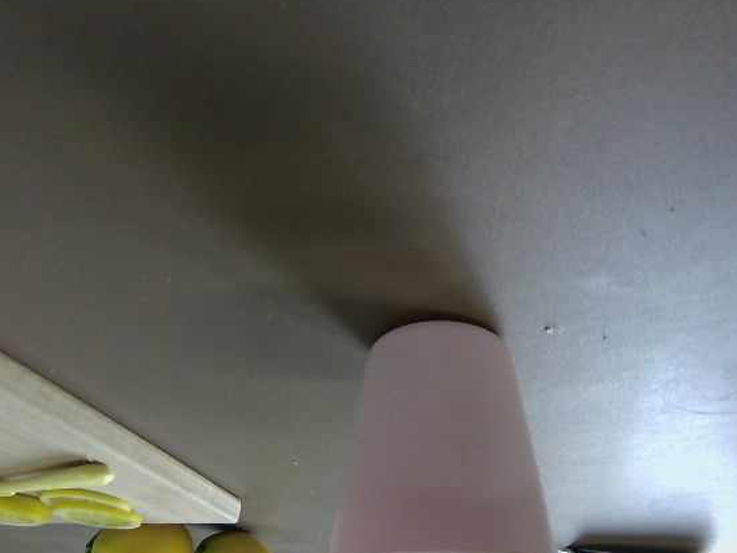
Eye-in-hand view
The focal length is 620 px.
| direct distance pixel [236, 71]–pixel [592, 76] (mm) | 82 |
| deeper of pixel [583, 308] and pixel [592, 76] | pixel [583, 308] |
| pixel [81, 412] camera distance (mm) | 323 |
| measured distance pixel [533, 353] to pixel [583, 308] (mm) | 36 |
